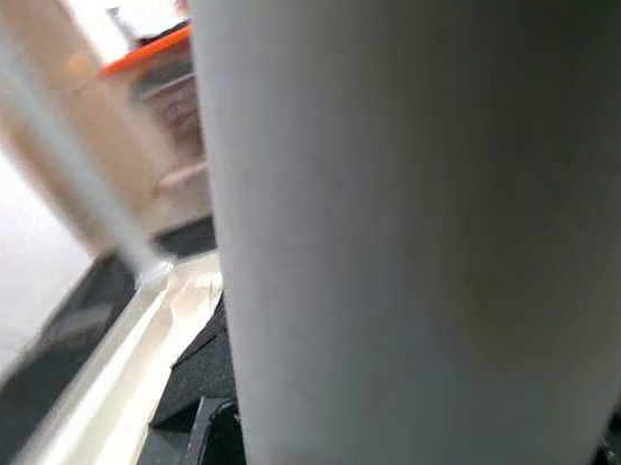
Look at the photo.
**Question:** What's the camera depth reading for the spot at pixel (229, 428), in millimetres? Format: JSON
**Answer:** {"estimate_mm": 66}

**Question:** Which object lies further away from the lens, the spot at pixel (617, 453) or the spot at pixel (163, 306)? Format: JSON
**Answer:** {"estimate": "spot at pixel (163, 306)"}

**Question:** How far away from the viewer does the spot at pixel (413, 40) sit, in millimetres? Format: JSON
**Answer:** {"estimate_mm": 36}

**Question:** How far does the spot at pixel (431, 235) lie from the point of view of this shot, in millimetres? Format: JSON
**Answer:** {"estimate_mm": 42}

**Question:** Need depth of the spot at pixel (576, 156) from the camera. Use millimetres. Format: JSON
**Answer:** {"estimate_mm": 37}

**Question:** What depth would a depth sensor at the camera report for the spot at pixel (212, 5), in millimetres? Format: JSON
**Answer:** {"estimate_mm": 41}

